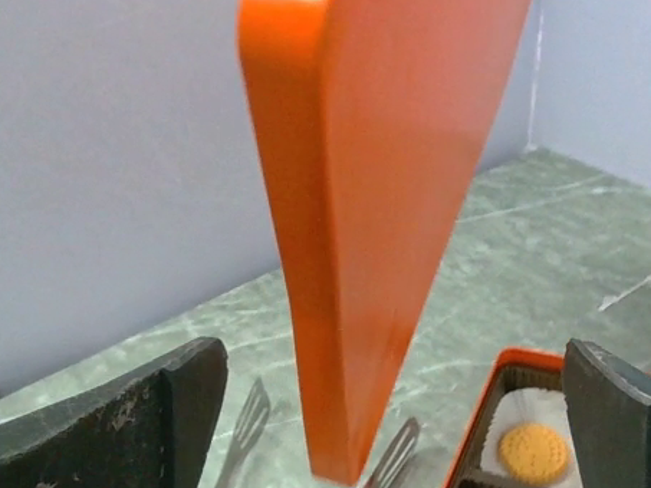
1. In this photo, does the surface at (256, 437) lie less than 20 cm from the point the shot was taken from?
No.
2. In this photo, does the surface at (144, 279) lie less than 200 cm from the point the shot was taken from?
Yes.
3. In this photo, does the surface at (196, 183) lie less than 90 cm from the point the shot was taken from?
Yes.
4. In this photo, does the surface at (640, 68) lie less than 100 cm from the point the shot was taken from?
Yes.
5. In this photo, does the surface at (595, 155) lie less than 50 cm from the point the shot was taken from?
No.
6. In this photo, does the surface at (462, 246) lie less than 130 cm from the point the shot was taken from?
Yes.
